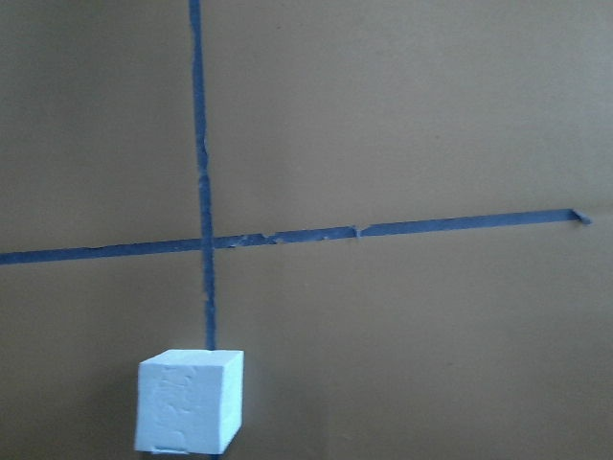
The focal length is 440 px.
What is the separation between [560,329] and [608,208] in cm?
9.5

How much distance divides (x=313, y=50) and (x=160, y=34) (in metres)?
0.13

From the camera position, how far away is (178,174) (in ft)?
1.14

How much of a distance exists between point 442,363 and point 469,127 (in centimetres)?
17.6

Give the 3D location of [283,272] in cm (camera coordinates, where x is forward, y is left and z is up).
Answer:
(33.5, 1.8, -3.4)

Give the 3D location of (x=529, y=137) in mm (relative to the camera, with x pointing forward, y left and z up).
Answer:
(329, -166, 68)

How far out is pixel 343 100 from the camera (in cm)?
34.2

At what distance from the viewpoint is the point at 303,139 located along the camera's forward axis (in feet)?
1.12

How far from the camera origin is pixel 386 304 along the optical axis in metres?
0.33

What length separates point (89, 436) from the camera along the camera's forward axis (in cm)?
33.7

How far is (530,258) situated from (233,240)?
22.1 cm

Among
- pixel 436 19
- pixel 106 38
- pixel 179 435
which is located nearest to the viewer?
pixel 179 435

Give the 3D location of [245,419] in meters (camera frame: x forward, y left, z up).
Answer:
(0.327, 0.045, -0.141)

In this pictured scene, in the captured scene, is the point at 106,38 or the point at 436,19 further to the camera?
the point at 106,38

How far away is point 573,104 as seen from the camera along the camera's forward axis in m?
0.33

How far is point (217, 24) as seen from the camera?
355mm

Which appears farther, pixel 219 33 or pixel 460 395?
pixel 219 33

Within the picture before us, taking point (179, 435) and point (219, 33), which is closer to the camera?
point (179, 435)

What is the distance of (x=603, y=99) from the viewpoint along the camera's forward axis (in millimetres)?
326

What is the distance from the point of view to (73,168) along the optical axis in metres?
0.36

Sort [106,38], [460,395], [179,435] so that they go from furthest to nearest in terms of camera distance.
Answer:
[106,38] → [460,395] → [179,435]

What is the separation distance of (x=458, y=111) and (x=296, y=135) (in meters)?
0.12

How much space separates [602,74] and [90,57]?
401mm
